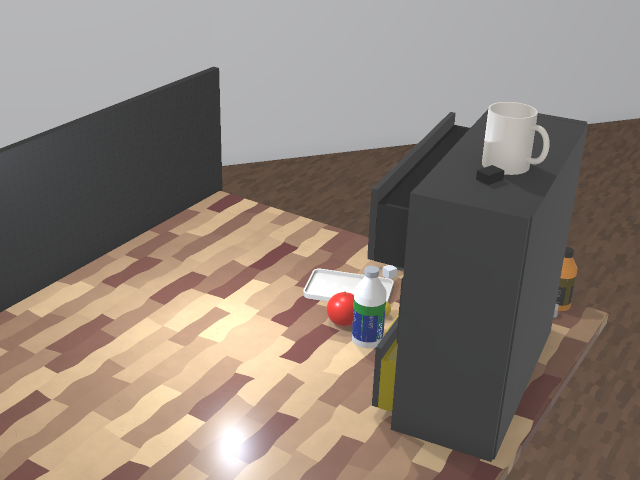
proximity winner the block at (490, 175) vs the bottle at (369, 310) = block
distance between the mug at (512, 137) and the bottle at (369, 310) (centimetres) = 54
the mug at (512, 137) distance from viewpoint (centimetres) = 149
